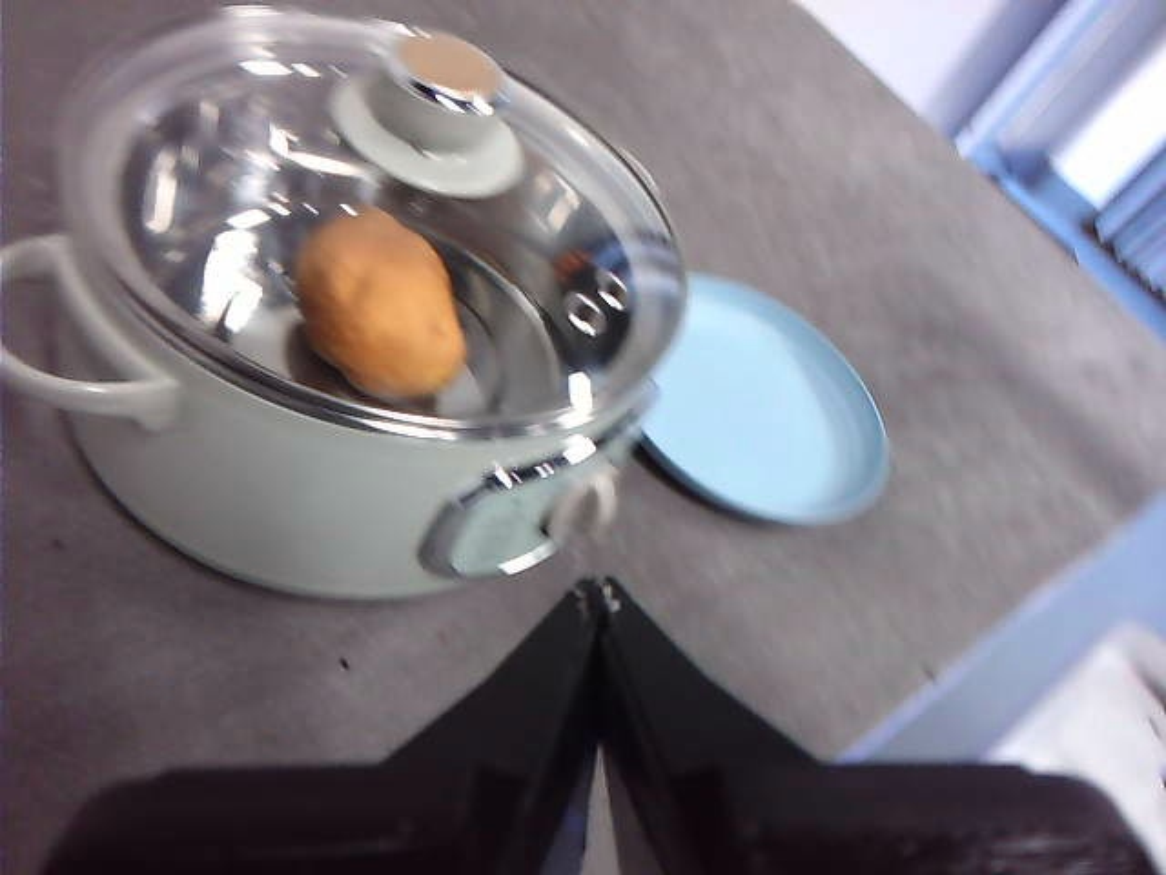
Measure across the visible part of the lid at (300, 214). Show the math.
Real span ≈ 23.5 cm
Opposite edges: (64, 183), (678, 265)
Apparent span = √((678 - 64)² + (265 - 183)²) = 619 px
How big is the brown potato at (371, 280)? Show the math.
Real span ≈ 8.1 cm
Opposite edges: (355, 215), (400, 395)
Apparent span = √((400 - 355)² + (395 - 215)²) = 186 px
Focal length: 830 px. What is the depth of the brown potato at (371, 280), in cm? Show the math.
Depth = focal length · real span / apparent span = 830 · 8.1 / 186 = 36.1 cm
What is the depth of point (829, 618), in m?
0.464
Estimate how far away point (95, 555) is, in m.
0.336
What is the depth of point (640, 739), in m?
0.086
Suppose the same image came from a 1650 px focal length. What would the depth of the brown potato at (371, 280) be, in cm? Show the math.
Depth = focal length · real span / apparent span = 1650 · 8.1 / 186 = 71.9 cm
